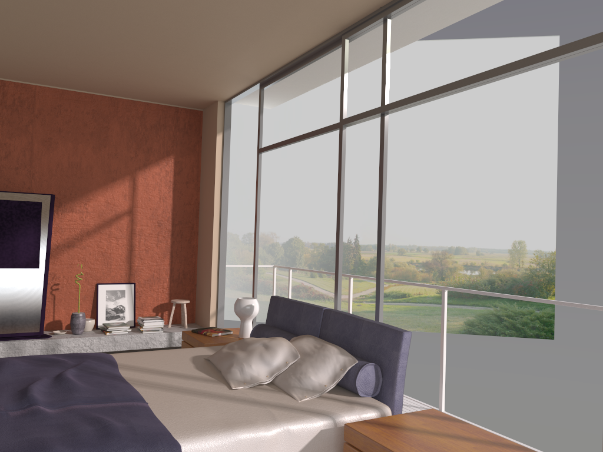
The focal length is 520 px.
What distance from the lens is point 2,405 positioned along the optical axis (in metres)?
2.45

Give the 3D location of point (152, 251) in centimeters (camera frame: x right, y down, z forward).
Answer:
(-193, 32, 674)

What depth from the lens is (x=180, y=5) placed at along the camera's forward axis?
3912 millimetres

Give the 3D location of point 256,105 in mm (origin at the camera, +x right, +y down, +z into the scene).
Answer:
(-583, -1567, 6761)

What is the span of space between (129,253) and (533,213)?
63.4 feet

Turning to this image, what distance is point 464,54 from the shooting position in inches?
888

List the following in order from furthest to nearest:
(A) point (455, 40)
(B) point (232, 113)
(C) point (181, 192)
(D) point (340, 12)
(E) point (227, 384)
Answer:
(B) point (232, 113) → (A) point (455, 40) → (C) point (181, 192) → (D) point (340, 12) → (E) point (227, 384)

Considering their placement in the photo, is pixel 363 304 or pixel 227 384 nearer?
pixel 227 384

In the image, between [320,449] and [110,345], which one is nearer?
[320,449]

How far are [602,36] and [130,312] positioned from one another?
577 cm

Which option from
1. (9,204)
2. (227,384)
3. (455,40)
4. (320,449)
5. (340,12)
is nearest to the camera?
(320,449)

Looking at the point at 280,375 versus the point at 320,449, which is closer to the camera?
the point at 320,449

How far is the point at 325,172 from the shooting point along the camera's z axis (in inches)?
923

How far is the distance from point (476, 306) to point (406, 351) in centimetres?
2057

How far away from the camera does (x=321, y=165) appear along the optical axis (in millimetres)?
23496

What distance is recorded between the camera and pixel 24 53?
509 cm

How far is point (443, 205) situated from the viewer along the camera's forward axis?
2250 cm

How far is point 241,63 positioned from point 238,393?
342 cm

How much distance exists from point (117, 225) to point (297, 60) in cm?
316

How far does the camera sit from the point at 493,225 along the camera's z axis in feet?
72.5

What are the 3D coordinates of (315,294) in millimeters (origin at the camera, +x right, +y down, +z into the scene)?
(619, 3068, 23353)

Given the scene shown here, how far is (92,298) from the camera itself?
6.38 metres

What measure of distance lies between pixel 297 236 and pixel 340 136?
19.3 metres
